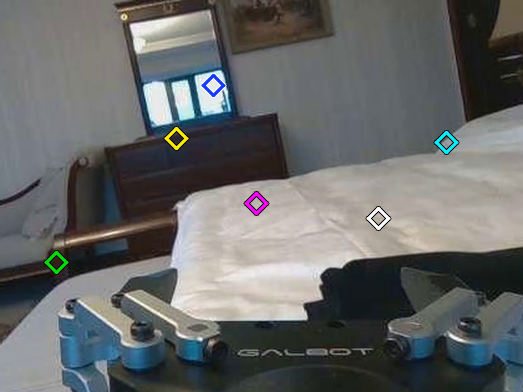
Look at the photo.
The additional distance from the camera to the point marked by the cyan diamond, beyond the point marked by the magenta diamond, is 2.0 ft.
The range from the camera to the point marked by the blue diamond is 11.9 ft.
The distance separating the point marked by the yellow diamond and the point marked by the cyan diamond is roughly 6.0 ft.
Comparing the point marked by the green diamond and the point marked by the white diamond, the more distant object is the point marked by the green diamond.
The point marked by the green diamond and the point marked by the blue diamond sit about 7.1 ft from each other.
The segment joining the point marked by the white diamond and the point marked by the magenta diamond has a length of 1.5 ft.
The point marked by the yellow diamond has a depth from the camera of 10.5 ft.
